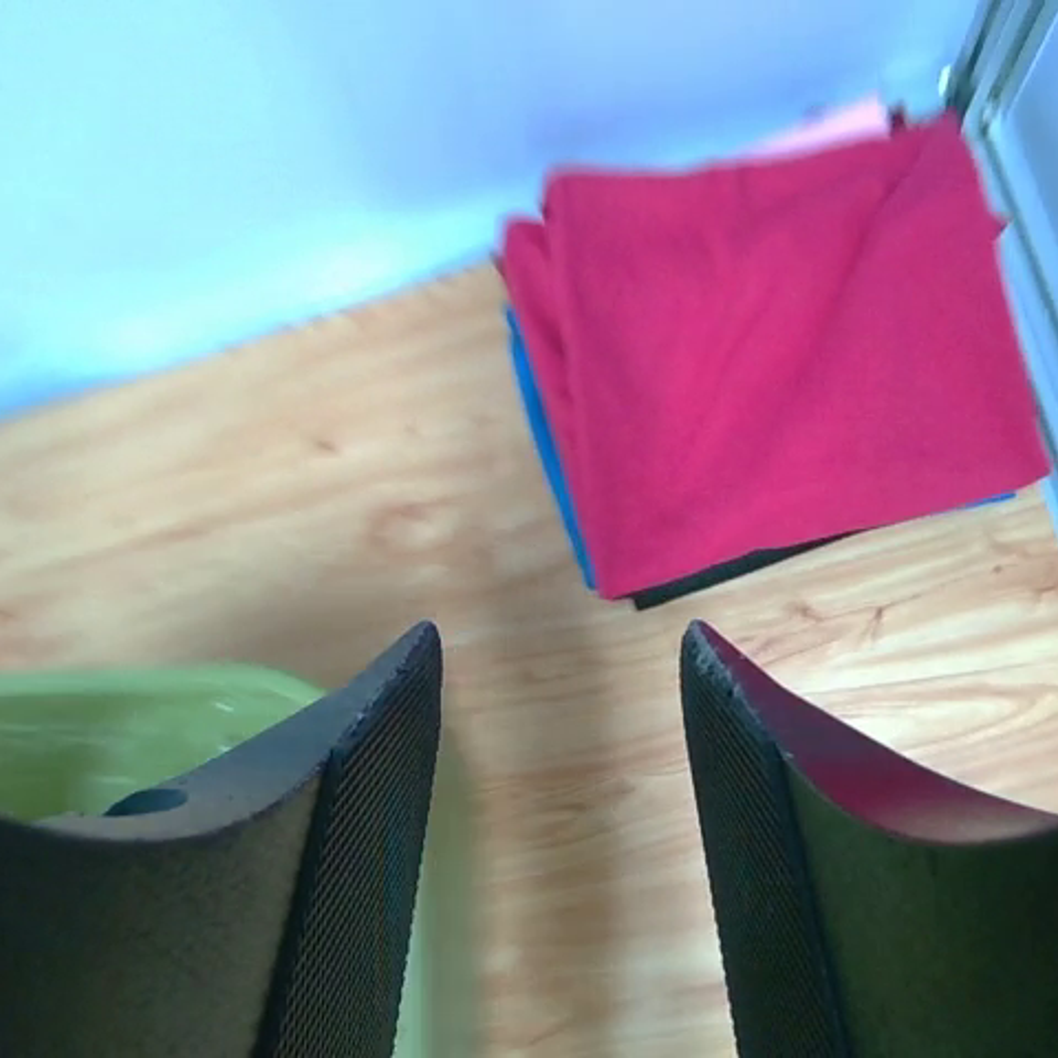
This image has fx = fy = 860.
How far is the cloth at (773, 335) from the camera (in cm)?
40.6
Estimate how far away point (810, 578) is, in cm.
47.7
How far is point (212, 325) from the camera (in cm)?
56.6
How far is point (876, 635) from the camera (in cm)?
46.7
